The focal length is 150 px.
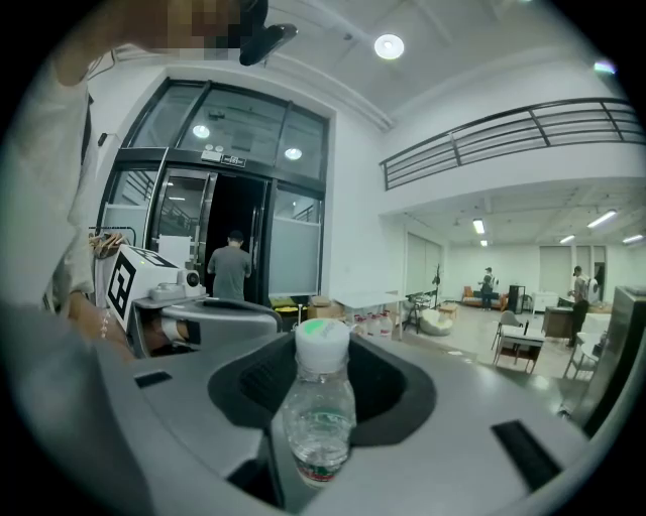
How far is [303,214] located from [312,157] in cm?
119.0

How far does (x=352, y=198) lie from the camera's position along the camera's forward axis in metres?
2.666

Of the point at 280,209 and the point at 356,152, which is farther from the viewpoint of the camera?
the point at 356,152

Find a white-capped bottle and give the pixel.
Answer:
(320,418)

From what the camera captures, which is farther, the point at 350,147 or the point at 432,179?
the point at 350,147

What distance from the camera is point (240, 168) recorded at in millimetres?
1845

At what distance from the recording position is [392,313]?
2475 millimetres

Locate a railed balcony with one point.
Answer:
(515, 136)

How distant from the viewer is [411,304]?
350.0 centimetres

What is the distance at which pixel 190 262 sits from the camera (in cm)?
160.6

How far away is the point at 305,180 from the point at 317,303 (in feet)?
6.572

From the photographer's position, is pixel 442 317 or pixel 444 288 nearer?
pixel 442 317

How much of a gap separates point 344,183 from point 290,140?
51.93 inches

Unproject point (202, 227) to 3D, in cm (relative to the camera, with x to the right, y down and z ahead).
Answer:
(-164.4, -44.2, 168.3)

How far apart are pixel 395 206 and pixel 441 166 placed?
1.115m

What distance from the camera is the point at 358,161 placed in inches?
108.52

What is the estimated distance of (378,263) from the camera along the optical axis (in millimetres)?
3051

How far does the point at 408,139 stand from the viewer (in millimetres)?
2533

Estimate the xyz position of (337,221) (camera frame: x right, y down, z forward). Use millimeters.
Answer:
(202, -655, 2493)
